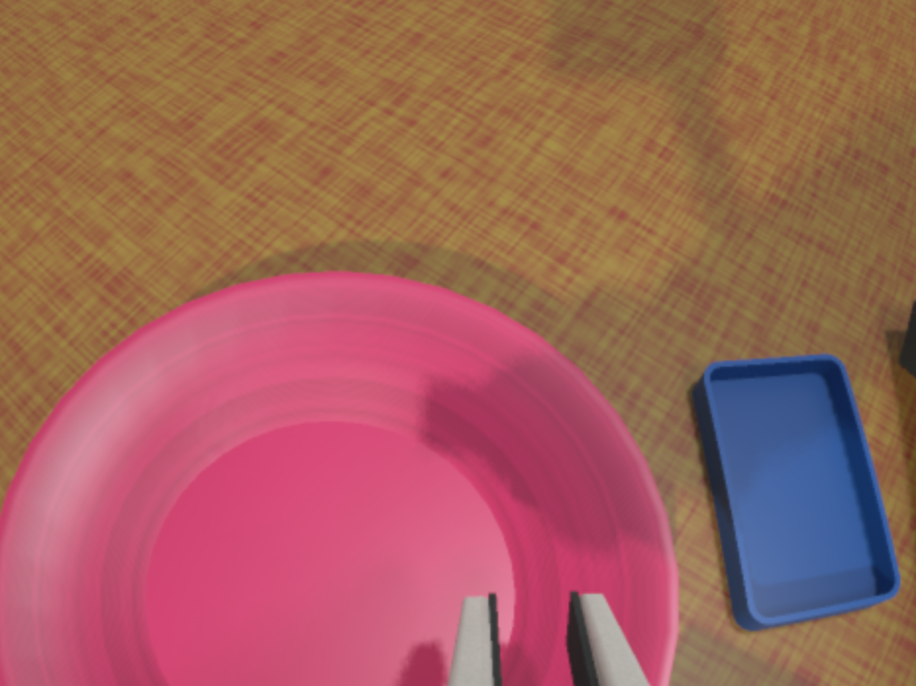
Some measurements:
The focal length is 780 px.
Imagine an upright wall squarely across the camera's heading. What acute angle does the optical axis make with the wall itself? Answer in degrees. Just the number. 29
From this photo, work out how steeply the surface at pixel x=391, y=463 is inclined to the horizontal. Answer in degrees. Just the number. 0
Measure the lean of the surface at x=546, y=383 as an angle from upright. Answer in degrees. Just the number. 60
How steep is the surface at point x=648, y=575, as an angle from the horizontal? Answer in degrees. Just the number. 30
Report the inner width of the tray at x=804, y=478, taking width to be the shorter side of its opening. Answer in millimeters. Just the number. 42
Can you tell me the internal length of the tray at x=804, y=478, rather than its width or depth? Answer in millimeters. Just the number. 69
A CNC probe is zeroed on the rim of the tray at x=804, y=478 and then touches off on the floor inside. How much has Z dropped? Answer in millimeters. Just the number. 9
